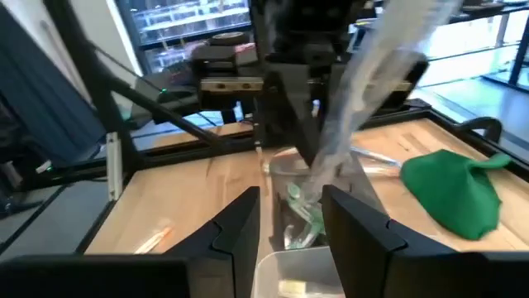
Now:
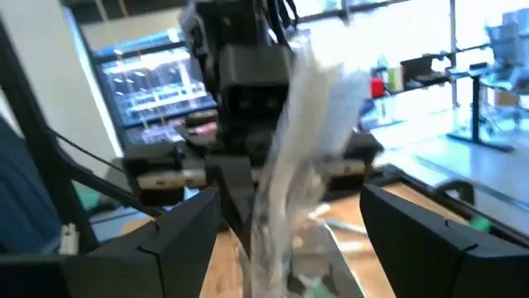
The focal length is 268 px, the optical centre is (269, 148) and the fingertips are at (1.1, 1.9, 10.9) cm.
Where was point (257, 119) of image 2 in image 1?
[313, 30]
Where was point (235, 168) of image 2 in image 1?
[295, 74]
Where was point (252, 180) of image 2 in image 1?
[309, 88]
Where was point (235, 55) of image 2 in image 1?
out of view
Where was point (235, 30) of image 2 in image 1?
out of view
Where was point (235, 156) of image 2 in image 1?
[294, 64]
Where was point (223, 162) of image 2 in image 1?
[283, 68]
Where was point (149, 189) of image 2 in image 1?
[210, 92]
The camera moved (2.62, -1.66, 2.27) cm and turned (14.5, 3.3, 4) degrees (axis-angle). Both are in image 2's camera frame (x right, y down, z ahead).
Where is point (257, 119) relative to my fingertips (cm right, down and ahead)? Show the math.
Match in image 1: (313, 30)
Lens distortion: small
With the camera's turn undone = (313, 30) rotated by (-14.5, -3.3, -4) degrees = (289, 103)
Shift in x = 289 - 257 = 32 px
Pixels from centre = 289 - 269 = 20 px
Depth = (focal length × move right - pixels from centre × move ahead) / shift = (268 × 2.62 - 20 × 2.27) / 32 = (702.16 - 45.4) / 32 = 656.76 / 32 = 20.5 cm
Right of the camera = (x - centre x) × depth / focal length = (257 - 269) × 20.5 / 268 = -0.9 cm
Down from the camera = (y - centre y) × depth / focal length = (119 - 148) × 20.5 / 268 = -2.2 cm
From the fingertips = (right, down, depth) - fingertips = (-0.9, -2.2, 20.5) - (1.1, 1.9, 10.9) = (-2.0, -4.1, 9.6) cm
Between the fingers? no
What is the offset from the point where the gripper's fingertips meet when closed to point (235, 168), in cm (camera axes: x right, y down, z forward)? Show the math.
Match in image 1: (295, 74)
Lens distortion: small
With the camera's turn undone = (295, 74) rotated by (-14.5, -3.3, -4) degrees = (276, 143)
Shift in x = 276 - 235 = 41 px
Pixels from centre = 276 - 269 = 7 px
Depth = (focal length × move right - pixels from centre × move ahead) / shift = (268 × 2.62 - 7 × 2.27) / 41 = (702.16 - 15.89) / 41 = 686.27 / 41 = 16.7 cm
Right of the camera = (x - centre x) × depth / focal length = (235 - 269) × 16.7 / 268 = -2.1 cm
Down from the camera = (y - centre y) × depth / focal length = (168 - 148) × 16.7 / 268 = 1.2 cm
From the fingertips = (right, down, depth) - fingertips = (-2.1, 1.2, 16.7) - (1.1, 1.9, 10.9) = (-3.2, -0.7, 5.8) cm
Between the fingers? no
